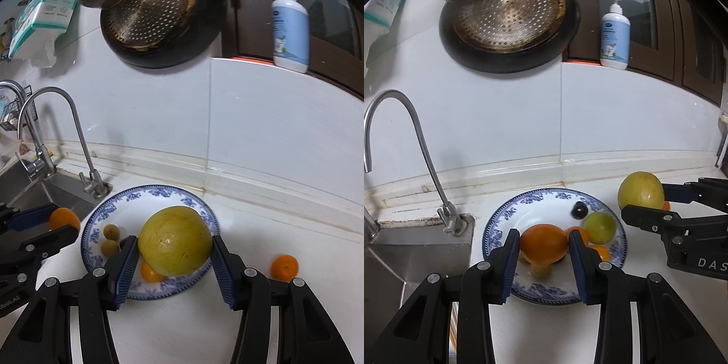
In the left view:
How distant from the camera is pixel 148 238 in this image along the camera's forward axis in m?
0.10

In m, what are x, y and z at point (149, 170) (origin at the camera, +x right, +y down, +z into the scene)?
(-0.071, -0.026, 0.375)

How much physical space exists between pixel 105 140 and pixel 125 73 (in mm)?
185

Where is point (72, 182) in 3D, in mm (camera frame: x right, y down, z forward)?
(-297, -1, 404)

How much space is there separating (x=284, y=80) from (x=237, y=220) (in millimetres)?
240

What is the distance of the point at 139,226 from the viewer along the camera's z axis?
270mm

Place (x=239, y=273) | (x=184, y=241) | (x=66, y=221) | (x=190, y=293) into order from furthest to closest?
(x=190, y=293)
(x=66, y=221)
(x=184, y=241)
(x=239, y=273)

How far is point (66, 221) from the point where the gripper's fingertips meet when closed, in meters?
0.10

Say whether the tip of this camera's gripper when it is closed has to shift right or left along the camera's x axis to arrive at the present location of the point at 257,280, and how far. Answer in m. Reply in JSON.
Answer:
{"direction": "right", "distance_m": 0.041}

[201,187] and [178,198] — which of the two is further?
[201,187]

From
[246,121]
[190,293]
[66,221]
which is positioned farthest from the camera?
[246,121]

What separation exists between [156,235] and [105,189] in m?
0.31

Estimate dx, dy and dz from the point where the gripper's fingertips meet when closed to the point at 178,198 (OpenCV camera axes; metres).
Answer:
(-0.001, -0.014, 0.187)

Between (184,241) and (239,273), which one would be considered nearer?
(239,273)

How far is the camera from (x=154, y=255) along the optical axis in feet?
0.32

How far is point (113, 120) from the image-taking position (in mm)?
352

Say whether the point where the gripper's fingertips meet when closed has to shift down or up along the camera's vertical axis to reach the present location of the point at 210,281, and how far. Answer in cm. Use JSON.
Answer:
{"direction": "down", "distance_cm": 8.6}

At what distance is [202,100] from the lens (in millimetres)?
258

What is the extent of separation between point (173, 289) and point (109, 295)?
0.14 meters

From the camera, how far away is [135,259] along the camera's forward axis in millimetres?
101

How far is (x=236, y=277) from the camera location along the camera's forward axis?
7.0 centimetres

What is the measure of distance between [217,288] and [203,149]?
0.757 feet

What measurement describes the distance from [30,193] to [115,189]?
333 millimetres

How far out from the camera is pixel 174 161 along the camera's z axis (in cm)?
35.0

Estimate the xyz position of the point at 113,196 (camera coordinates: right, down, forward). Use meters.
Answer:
(-0.132, 0.027, 0.313)

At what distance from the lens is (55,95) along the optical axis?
0.37m

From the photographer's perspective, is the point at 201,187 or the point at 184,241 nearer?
the point at 184,241
